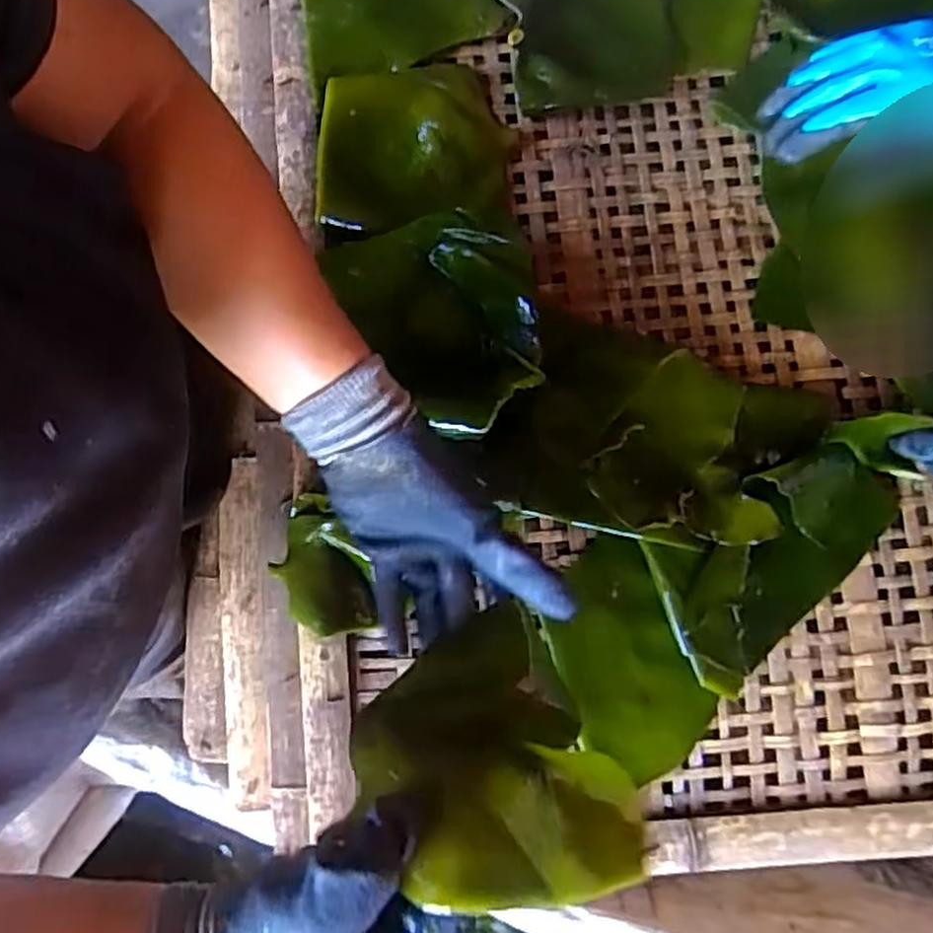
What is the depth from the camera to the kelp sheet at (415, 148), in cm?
61.0
